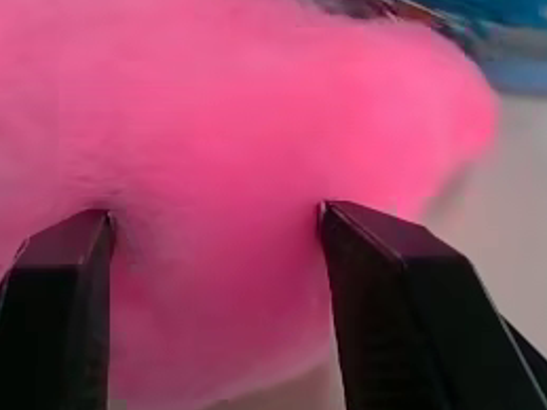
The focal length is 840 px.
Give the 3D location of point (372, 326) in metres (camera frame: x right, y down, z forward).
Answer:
(0.009, 0.012, 0.082)

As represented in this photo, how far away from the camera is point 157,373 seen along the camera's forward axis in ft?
0.34

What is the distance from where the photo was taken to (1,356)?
2.67 inches

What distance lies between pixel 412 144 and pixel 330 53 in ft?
0.05

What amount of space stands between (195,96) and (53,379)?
40mm

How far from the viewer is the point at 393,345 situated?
76 millimetres

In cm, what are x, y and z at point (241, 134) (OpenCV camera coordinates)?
(-0.4, -0.8, 9.5)

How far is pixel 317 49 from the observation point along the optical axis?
0.10 m

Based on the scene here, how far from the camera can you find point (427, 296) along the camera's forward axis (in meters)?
0.07

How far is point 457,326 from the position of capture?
7.2 centimetres

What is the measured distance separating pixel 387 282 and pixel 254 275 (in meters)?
0.03

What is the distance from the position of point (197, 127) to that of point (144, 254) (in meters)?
0.02

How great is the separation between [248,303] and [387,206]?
2.1 centimetres

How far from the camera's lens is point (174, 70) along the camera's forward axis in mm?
96

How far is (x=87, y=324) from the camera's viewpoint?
7.8 cm

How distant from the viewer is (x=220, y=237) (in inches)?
3.78

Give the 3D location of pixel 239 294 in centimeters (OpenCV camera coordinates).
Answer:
(-0.4, 1.1, 10.0)
